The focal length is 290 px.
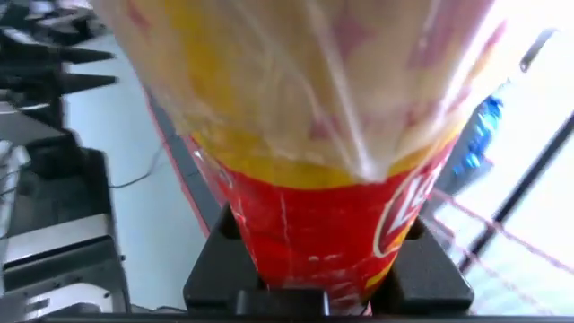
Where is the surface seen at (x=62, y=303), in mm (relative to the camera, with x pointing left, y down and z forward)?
(313, 202, 407)

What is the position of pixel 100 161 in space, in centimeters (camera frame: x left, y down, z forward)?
(38.1, 0.2, 60.2)

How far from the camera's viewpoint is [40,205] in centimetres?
50.0

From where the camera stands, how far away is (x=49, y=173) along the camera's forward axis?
535 millimetres

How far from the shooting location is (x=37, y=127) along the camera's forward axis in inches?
18.78

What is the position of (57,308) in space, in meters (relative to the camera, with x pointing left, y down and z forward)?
(0.311, 0.203, 0.397)

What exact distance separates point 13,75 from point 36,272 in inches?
11.48

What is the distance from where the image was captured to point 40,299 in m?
0.405

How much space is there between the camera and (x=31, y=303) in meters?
0.399

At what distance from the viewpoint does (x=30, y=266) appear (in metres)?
0.429

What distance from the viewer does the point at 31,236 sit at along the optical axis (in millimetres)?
457

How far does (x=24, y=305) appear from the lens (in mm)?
393

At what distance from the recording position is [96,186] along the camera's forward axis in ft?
1.818

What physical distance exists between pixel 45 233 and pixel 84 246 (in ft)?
0.214
